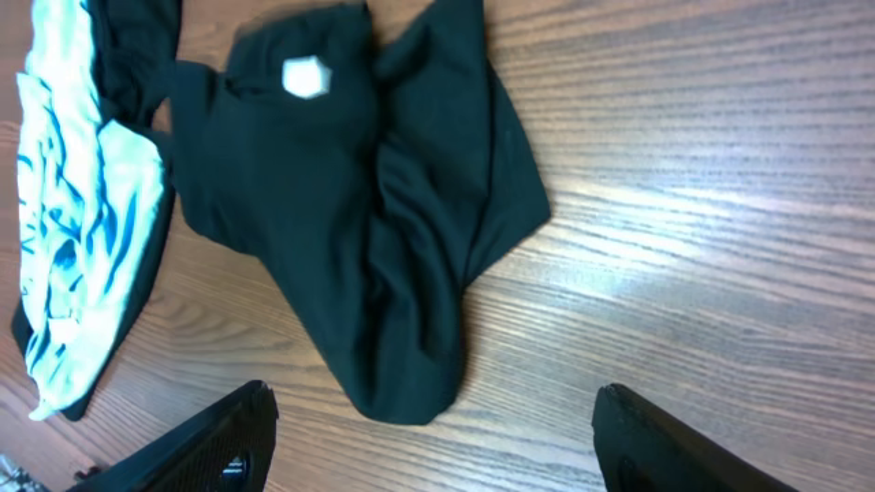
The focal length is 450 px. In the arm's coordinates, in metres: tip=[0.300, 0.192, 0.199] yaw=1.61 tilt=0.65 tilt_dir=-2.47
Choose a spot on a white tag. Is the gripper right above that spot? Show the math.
White tag: at (305, 73)
Going straight down, the gripper lands at: (567, 324)
Offset right in the image ~ -0.172 m
Offset up in the image ~ 0.177 m
Image right, in the arm's axes = (cos(yaw), sin(yaw)) = (cos(1.61), sin(1.61)) = (-0.039, 0.999)
Image up, in the arm's axes = (-sin(yaw), cos(yaw)) = (-0.999, -0.039)
Move = offset right * image right + offset up * image up = -0.172 * (-0.039, 0.999) + 0.177 * (-0.999, -0.039) = (-0.170, -0.179) m
New position = tip + move = (0.300, 0.192) + (-0.170, -0.179) = (0.130, 0.013) m
Distance to move = sqrt((-0.170)**2 + (-0.179)**2) = 0.247 m
Lined up (within 0.02 m)? 0.247 >= 0.02, so no
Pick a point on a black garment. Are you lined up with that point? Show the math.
Black garment: at (369, 185)
Going straight down, the gripper lands at: (567, 324)
Offset right in the image ~ -0.119 m
Offset up in the image ~ 0.091 m
Image right, in the arm's axes = (cos(yaw), sin(yaw)) = (cos(1.61), sin(1.61)) = (-0.039, 0.999)
Image up, in the arm's axes = (-sin(yaw), cos(yaw)) = (-0.999, -0.039)
Move = offset right * image right + offset up * image up = -0.119 * (-0.039, 0.999) + 0.091 * (-0.999, -0.039) = (-0.086, -0.122) m
New position = tip + move = (0.300, 0.192) + (-0.086, -0.122) = (0.214, 0.070) m
Distance to move = sqrt((-0.086)**2 + (-0.122)**2) = 0.149 m
Lined up (within 0.02 m)? 0.149 >= 0.02, so no
